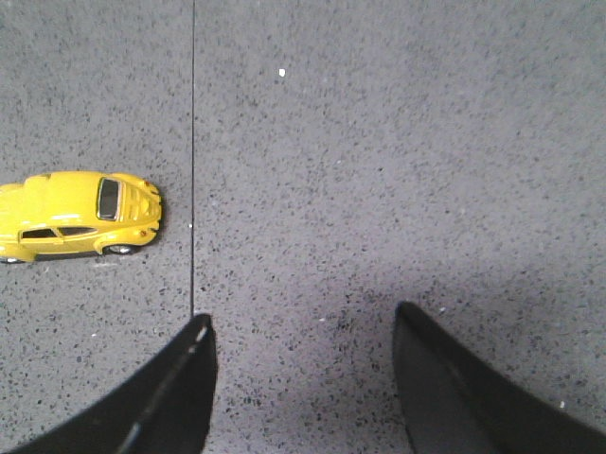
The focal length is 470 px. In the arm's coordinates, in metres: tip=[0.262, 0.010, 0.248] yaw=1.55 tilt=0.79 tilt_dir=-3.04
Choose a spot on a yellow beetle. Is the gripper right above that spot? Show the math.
Yellow beetle: at (74, 212)
Where the gripper would land: (345, 388)
Offset right in the picture ≈ -0.141 m
Offset up in the picture ≈ 0.091 m
Picture right, in the arm's axes = (cos(yaw), sin(yaw)) = (cos(1.55), sin(1.55)) = (0.021, 1.000)
Picture up, in the arm's axes = (-sin(yaw), cos(yaw)) = (-1.000, 0.021)
Move = offset right × picture right + offset up × picture up = -0.141 × (0.021, 1.000) + 0.091 × (-1.000, 0.021) = (-0.094, -0.139) m
Target = tip + move = (0.262, 0.010) + (-0.094, -0.139) = (0.168, -0.129) m
Distance to move = √((-0.094)² + (-0.139)²) = 0.168 m
Lined up (within 0.02 m)? 0.168 ≥ 0.02, so no
